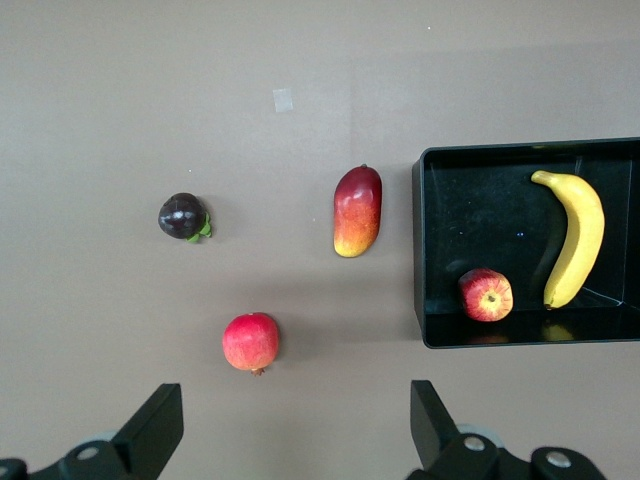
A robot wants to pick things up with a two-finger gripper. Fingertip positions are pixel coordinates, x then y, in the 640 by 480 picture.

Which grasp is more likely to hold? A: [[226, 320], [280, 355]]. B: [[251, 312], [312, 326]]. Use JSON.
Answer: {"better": "A", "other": "finger_hits_object"}

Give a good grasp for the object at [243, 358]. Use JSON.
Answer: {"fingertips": [[224, 324], [280, 354]]}

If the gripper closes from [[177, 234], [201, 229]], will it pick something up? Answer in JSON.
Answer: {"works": false, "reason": "too_narrow"}

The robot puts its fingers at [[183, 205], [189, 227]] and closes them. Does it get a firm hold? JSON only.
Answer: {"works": false, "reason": "too_narrow"}

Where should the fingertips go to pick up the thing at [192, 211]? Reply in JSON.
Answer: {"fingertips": [[178, 185], [194, 247]]}

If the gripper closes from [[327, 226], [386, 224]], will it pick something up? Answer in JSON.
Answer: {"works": true}

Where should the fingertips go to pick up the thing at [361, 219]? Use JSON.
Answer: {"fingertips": [[326, 210], [387, 211]]}

